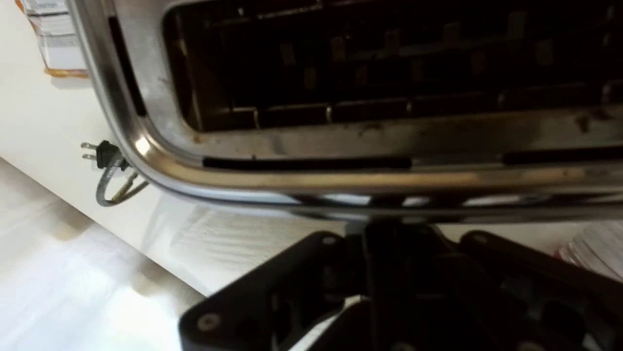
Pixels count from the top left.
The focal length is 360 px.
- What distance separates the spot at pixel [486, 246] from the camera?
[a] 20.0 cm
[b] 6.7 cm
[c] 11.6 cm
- c
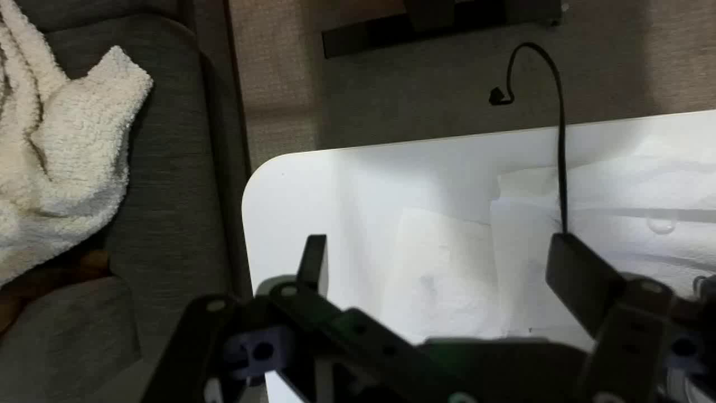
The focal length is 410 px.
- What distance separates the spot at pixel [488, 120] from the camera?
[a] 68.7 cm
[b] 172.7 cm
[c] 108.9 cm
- c
